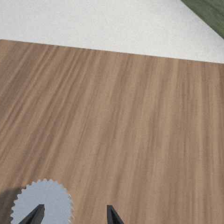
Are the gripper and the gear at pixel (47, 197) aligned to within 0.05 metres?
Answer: Yes.
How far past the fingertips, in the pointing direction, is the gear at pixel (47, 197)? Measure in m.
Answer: The gear at pixel (47, 197): 0.049 metres.
